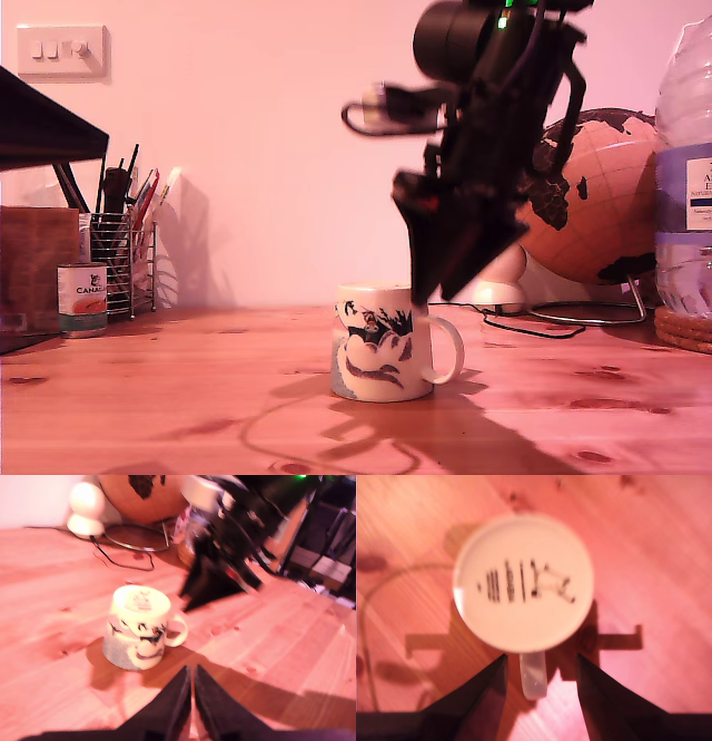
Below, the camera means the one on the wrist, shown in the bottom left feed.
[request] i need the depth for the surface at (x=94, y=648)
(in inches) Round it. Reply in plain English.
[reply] It's 15 inches away.
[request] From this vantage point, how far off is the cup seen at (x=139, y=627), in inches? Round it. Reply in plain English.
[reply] Looks like 13 inches.
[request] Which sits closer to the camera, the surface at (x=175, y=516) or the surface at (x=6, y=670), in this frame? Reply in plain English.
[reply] The surface at (x=6, y=670) is the nearer one.
